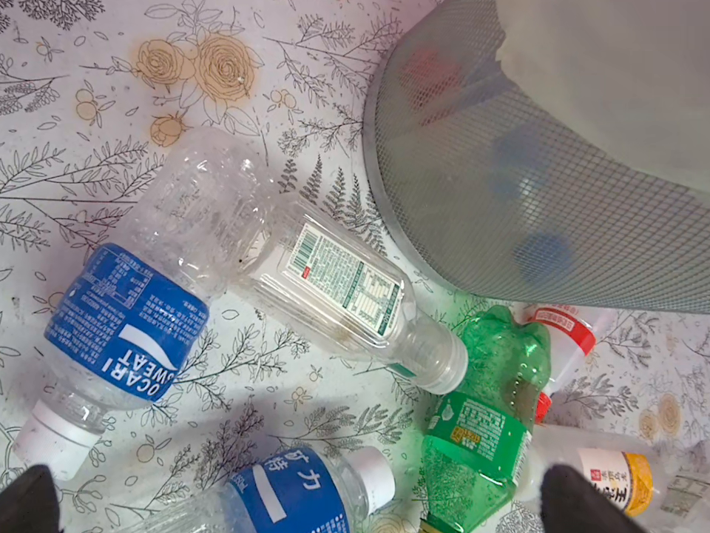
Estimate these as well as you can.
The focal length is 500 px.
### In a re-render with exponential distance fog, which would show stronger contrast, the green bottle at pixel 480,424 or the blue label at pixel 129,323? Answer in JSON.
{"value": "the blue label"}

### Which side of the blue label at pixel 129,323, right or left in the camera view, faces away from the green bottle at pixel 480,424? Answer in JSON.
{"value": "left"}

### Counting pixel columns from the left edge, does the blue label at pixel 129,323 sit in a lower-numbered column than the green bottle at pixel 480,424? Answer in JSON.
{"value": "yes"}

